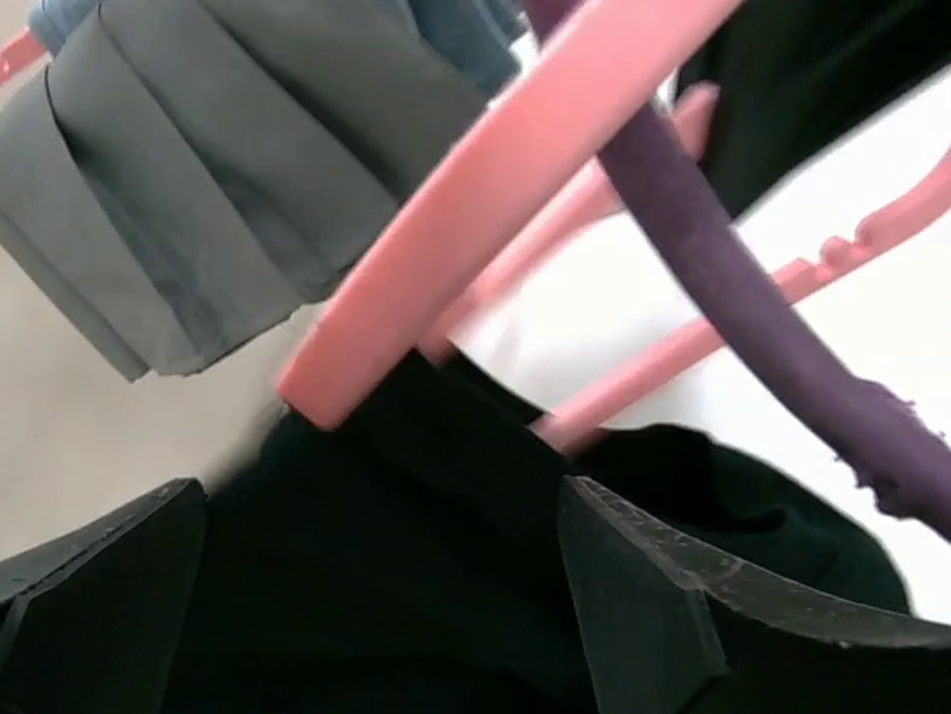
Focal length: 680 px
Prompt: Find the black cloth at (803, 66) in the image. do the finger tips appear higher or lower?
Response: Lower.

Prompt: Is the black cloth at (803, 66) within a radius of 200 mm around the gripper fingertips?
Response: Yes.

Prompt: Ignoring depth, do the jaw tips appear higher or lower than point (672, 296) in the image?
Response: Lower.

